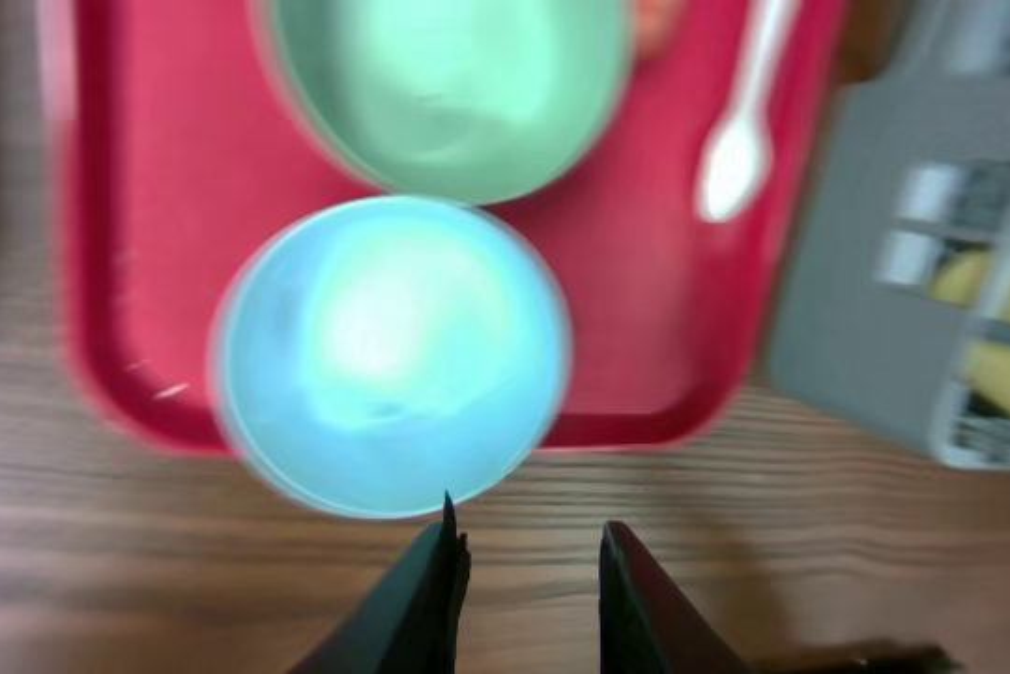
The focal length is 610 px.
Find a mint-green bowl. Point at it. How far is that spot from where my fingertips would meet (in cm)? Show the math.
Where the fingertips would meet: at (525, 554), depth: about 9.5 cm
Mint-green bowl: at (447, 85), depth: about 24.0 cm
Forward = object depth - fingertip depth = 24.0 - 9.5 = 14.5 cm
Right of the fingertips: about -3.2 cm
Down from the fingertips: about -13.4 cm
Straight-line distance = sqrt(forward^2 + right^2 + down^2) = sqrt(14.5^2 + (-3.2)^2 + (-13.4)^2) = 20.0 cm
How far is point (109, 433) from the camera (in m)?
0.236
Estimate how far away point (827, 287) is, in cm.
31.6
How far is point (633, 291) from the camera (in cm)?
30.0
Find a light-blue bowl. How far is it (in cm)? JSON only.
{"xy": [391, 356], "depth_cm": 24.8}
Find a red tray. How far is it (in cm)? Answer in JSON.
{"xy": [139, 281], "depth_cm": 22.4}
